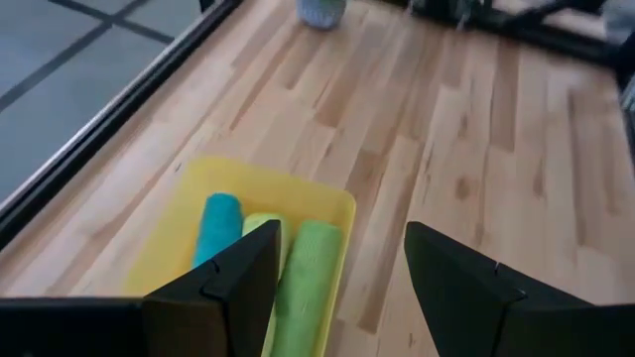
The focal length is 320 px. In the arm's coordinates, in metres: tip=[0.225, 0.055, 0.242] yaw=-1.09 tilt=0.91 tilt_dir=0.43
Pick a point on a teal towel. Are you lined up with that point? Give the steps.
Teal towel: pixel (221, 222)
Spot straight below the gripper: (314, 328)
Error right in the image ≈ -0.099 m
Error up in the image ≈ 0.100 m
Image right, in the arm's axes = (cos(yaw), sin(yaw)) = (cos(-1.09), sin(-1.09)) = (0.462, -0.887)
Image up, in the arm's axes = (-sin(yaw), cos(yaw)) = (0.887, 0.462)
Move = error right · image right + error up · image up = -0.099 · (0.462, -0.887) + 0.100 · (0.887, 0.462) = (0.043, 0.134) m
New position = tip + move = (0.225, 0.055) + (0.043, 0.134) = (0.268, 0.189) m
Distance to move = √(0.043² + 0.134²) = 0.141 m
Lined up (within 0.02 m)? 0.141 ≥ 0.02, so no
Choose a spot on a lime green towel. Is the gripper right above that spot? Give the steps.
Lime green towel: pixel (312, 262)
Spot straight below the gripper: (314, 328)
Error right in the image ≈ -0.004 m
Error up in the image ≈ 0.060 m
Image right, in the arm's axes = (cos(yaw), sin(yaw)) = (cos(-1.09), sin(-1.09)) = (0.462, -0.887)
Image up, in the arm's axes = (-sin(yaw), cos(yaw)) = (0.887, 0.462)
Move = error right · image right + error up · image up = -0.004 · (0.462, -0.887) + 0.060 · (0.887, 0.462) = (0.051, 0.031) m
New position = tip + move = (0.225, 0.055) + (0.051, 0.031) = (0.276, 0.086) m
Distance to move = √(0.051² + 0.031²) = 0.060 m
Lined up (within 0.02 m)? 0.060 ≥ 0.02, so no
